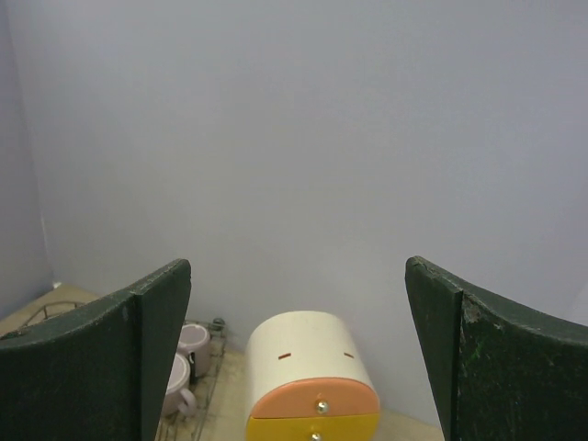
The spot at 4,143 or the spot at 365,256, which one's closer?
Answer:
The spot at 365,256.
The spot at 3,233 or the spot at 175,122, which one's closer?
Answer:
The spot at 175,122.
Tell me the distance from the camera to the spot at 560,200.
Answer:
Approximately 56cm.
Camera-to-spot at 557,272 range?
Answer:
Approximately 60cm.
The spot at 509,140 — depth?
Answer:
Approximately 55cm.
